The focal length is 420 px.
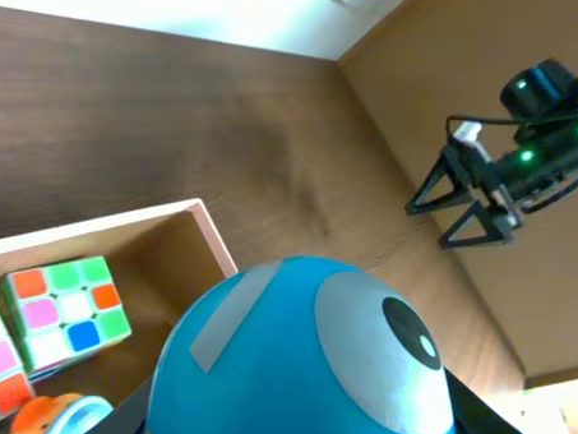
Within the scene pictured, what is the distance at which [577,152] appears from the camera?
1.364 feet

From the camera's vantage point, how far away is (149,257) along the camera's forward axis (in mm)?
342

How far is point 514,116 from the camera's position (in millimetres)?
475

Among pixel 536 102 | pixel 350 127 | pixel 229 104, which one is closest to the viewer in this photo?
pixel 536 102

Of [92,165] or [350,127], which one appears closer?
[92,165]

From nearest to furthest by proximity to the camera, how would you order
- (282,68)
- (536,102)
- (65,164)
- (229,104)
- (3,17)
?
(65,164), (3,17), (536,102), (229,104), (282,68)

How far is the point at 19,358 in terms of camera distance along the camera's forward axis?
9.06 inches

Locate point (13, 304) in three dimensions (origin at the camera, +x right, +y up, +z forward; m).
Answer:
(-0.152, -0.048, 0.232)

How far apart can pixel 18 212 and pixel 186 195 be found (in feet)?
0.516

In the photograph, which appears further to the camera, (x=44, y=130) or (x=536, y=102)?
(x=536, y=102)

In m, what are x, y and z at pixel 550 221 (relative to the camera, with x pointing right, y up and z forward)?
(0.529, -0.009, 0.812)

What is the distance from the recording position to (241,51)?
664mm

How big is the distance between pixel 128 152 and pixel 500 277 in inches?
31.34

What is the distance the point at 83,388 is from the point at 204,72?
1.386 ft

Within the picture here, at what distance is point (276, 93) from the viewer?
680mm

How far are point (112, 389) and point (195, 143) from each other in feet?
0.920

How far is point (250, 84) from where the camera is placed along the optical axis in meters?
0.634

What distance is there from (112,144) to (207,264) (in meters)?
0.180

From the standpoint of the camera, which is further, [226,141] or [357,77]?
[357,77]

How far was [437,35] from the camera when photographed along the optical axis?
2.798ft

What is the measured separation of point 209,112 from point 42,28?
19.2 cm

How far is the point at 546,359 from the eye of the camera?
86.3 cm

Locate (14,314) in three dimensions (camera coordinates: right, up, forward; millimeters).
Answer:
(-151, -54, 232)
